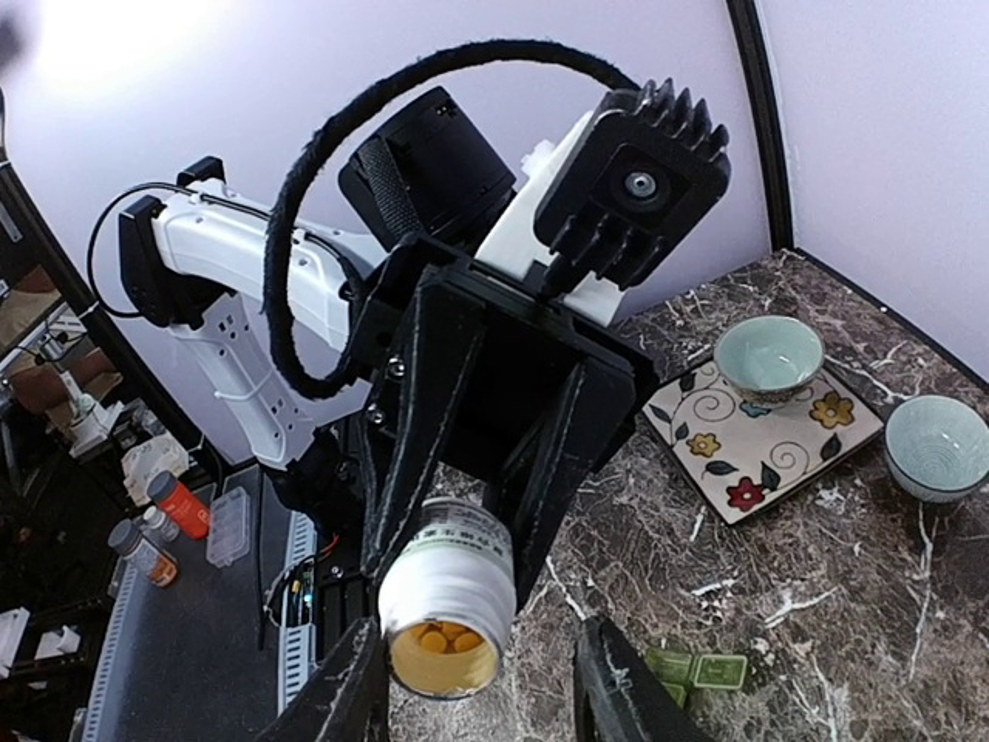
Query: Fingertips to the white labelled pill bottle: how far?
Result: 14 millimeters
